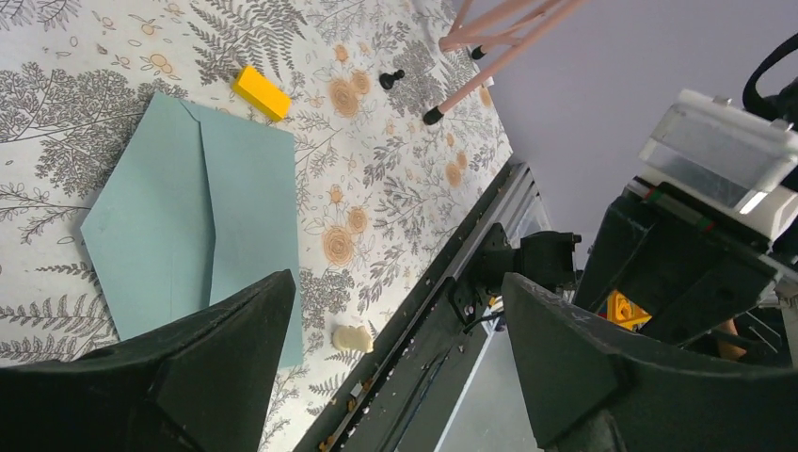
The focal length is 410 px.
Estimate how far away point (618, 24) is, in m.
0.638
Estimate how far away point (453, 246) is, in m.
0.593
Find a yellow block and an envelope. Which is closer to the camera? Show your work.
Yellow block: pixel (262, 92), depth ≈ 36.7 cm
Envelope: pixel (188, 217), depth ≈ 31.3 cm
Depths: 31.3 < 36.7
Closer: envelope
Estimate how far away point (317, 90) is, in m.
0.435
